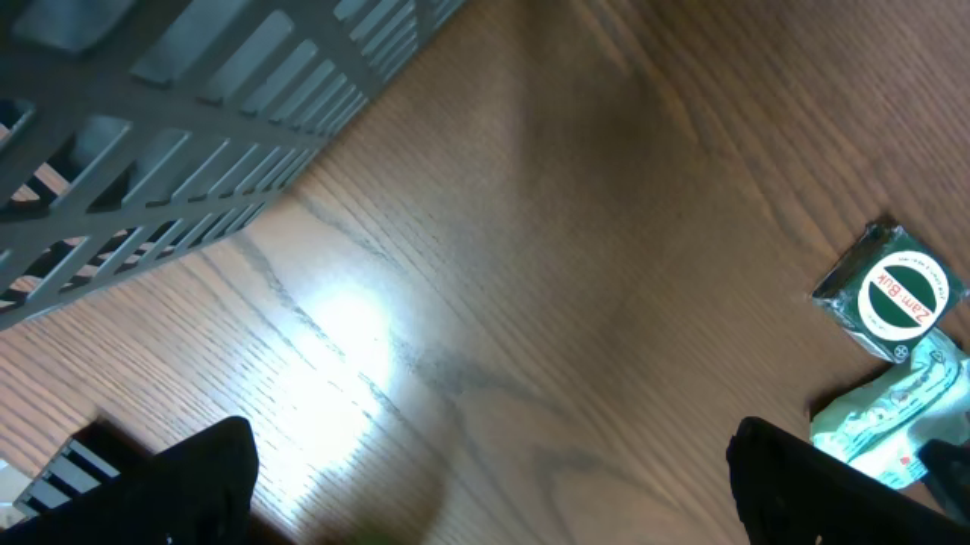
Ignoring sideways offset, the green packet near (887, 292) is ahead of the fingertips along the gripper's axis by 192mm.
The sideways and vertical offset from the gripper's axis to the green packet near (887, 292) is 244mm right and 69mm down.
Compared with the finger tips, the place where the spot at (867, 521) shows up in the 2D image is lower.
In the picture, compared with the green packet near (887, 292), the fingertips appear lower.
